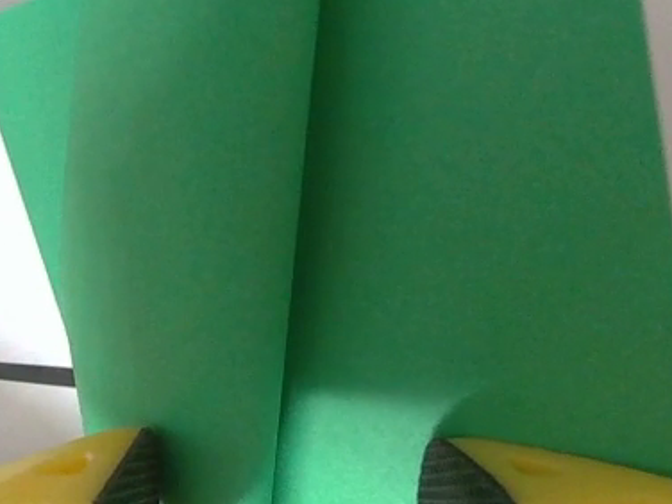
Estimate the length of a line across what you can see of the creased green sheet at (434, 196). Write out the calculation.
Physical span ~ 3.7 cm
Endpoints: (306, 185), (671, 218)
Span in the image = sqrt((671 - 306)**2 + (218 - 185)**2) = 366 px
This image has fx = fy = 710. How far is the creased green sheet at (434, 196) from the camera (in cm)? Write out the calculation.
Depth = focal length * physical span / span in the image = 710 * 3.7 / 366 = 7.2 cm
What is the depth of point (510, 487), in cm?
7.1
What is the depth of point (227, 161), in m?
0.072
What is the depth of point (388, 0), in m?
0.069
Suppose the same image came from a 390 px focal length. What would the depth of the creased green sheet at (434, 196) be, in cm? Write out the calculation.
Depth = focal length * physical span / span in the image = 390 * 3.7 / 366 = 3.9 cm
